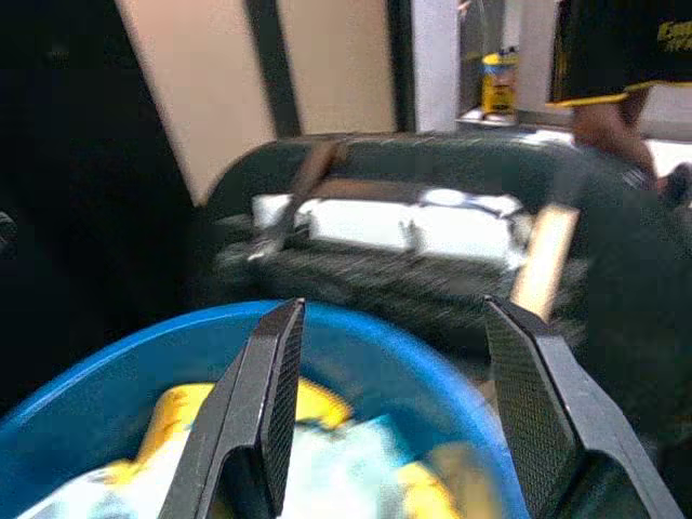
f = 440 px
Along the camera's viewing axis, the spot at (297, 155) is 372 mm out.
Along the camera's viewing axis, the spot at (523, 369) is 85 mm out.
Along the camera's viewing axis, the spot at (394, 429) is 297 mm out.
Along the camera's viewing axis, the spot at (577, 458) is 66 mm out.
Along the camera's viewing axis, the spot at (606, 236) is 272 mm out.
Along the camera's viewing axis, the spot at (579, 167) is 277 mm out.
